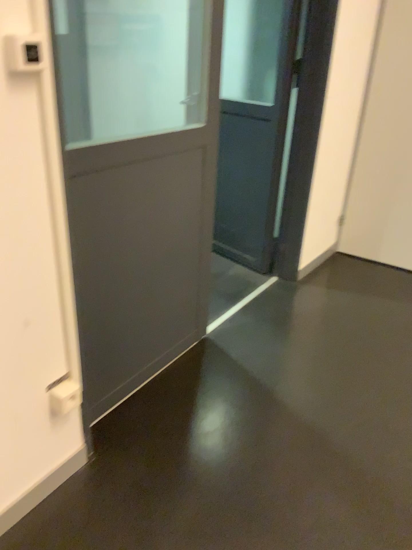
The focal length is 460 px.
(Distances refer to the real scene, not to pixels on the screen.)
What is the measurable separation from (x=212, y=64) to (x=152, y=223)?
64cm

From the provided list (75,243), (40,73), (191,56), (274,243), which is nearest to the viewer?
(40,73)

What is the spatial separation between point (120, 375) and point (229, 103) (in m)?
1.83

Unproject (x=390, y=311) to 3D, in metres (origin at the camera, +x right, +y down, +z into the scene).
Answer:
(1.05, 0.22, 2.63)

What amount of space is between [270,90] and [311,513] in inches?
91.0

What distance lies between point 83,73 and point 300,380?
1.50 metres

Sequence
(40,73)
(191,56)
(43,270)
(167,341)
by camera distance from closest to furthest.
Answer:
(40,73) → (43,270) → (191,56) → (167,341)

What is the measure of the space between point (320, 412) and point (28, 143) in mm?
1472

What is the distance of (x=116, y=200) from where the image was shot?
1513 millimetres

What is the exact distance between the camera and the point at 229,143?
2918mm

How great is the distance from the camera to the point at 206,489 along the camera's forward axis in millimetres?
1504

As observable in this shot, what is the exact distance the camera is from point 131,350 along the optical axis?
6.02ft

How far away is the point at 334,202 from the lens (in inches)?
120

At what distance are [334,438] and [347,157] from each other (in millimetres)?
1877

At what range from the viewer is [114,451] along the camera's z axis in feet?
5.39

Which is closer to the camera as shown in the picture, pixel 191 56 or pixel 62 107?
pixel 62 107

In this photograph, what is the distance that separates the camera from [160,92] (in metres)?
1.55

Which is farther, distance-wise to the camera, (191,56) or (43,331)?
(191,56)

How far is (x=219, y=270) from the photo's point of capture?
297 centimetres

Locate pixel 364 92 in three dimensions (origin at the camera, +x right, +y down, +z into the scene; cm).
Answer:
(99, -114, 288)

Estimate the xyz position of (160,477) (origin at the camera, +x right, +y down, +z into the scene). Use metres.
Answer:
(-0.15, 0.68, 1.54)

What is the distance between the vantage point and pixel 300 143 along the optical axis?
2.64m
